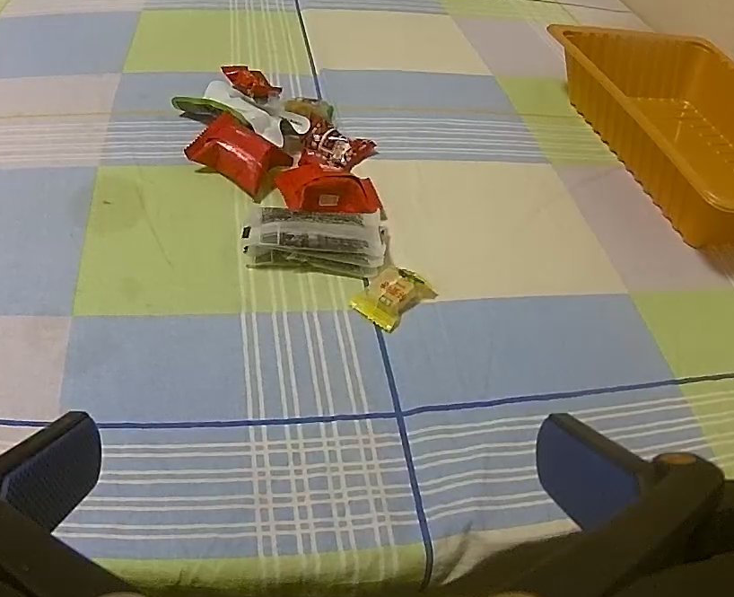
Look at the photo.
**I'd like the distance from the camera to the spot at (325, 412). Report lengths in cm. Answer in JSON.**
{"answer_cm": 34.5}

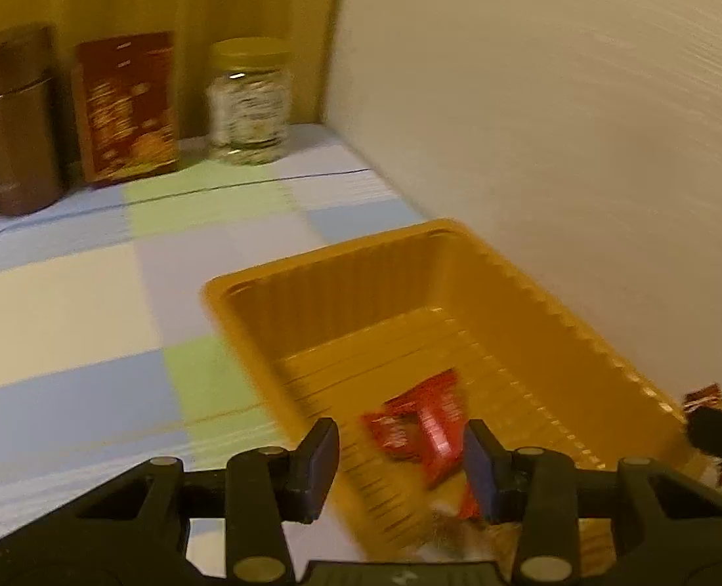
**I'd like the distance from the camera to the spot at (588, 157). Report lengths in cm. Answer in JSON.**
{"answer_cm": 32.9}

